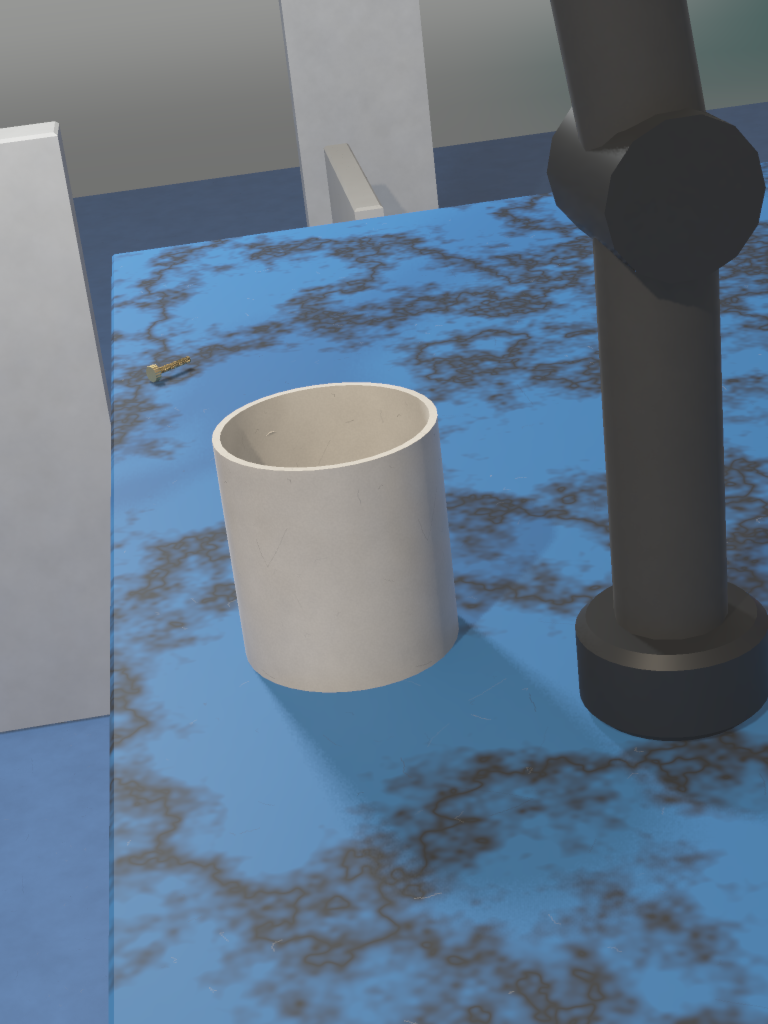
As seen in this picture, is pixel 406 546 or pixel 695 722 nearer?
pixel 695 722

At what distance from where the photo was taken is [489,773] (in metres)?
0.620

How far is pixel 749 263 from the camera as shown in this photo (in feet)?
3.601

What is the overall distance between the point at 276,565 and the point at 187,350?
0.421m

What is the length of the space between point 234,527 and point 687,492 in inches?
6.98

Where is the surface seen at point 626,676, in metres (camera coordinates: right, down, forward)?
(0.084, 0.057, 0.618)

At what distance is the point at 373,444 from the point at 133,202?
4.280 m

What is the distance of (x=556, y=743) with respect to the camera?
0.633 meters

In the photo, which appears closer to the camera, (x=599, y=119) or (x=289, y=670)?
(x=599, y=119)

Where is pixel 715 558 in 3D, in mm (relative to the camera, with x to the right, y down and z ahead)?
(115, 16, 614)

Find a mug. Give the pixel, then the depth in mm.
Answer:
(338, 535), 653 mm

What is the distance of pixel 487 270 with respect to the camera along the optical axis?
44.92 inches

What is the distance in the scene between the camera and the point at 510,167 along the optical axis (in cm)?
478.1

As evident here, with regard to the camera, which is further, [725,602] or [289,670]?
[289,670]

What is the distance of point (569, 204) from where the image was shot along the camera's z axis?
58.0 cm

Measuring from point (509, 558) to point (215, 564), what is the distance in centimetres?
13.2

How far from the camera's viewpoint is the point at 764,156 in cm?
460.9

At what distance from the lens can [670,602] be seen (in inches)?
24.21
